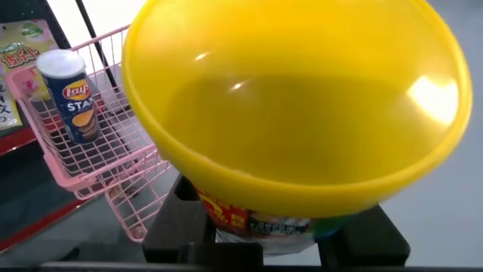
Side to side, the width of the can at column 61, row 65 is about 64 mm.
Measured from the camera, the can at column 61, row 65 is 401 mm away.
